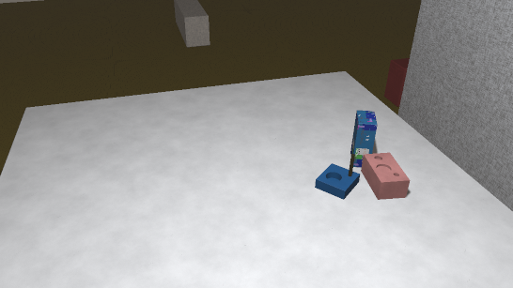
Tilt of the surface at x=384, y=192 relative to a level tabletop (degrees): 90 deg
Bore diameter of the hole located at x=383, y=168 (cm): 2.8 centimetres
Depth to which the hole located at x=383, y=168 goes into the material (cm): 0.5 centimetres
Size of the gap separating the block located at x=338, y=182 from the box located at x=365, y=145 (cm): 4.1 centimetres
